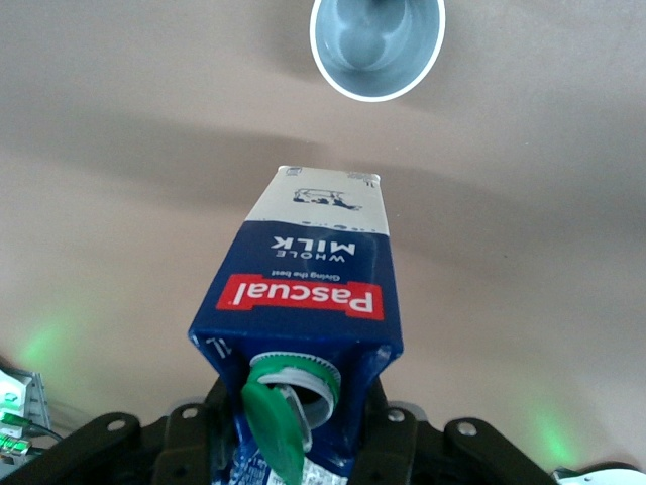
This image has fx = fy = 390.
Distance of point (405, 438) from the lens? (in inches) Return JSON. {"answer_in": 4.1}
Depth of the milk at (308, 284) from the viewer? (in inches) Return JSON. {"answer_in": 5.6}
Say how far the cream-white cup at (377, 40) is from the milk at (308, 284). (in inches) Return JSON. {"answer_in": 10.2}
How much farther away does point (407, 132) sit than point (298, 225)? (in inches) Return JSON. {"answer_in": 7.2}
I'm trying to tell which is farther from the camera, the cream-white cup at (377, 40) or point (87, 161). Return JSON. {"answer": "point (87, 161)"}
